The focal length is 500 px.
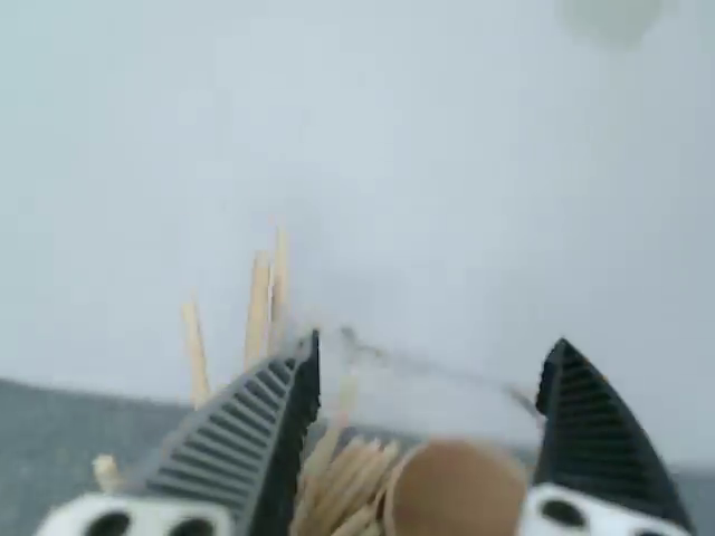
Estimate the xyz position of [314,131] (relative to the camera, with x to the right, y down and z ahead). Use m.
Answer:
(-0.025, -0.084, 0.302)

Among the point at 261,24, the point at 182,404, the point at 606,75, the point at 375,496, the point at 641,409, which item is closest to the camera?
the point at 375,496

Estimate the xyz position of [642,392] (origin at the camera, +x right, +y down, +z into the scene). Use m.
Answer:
(0.280, 0.119, 0.494)

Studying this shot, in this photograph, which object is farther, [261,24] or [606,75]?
[606,75]

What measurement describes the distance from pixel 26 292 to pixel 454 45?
31.5 centimetres

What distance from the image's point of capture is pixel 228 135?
29.7 cm

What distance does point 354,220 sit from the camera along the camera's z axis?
342mm

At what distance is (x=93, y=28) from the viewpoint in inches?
10.03

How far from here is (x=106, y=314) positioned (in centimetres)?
35.8

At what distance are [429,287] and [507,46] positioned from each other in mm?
172

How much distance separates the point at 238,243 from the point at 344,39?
0.477 feet

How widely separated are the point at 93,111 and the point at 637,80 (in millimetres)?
320

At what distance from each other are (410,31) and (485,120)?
72 millimetres

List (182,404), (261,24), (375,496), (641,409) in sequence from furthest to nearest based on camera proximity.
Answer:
(641,409), (182,404), (261,24), (375,496)

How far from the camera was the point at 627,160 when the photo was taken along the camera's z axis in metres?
0.342

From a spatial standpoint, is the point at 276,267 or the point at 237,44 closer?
the point at 237,44

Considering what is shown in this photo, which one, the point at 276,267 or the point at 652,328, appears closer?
the point at 276,267

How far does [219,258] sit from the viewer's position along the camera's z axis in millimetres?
345

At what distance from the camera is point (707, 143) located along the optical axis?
34.2cm

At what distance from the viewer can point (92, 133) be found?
286mm

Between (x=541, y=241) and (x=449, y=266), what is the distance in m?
0.069

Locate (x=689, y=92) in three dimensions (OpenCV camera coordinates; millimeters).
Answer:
(212, -113, 320)

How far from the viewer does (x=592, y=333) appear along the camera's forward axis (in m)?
0.434
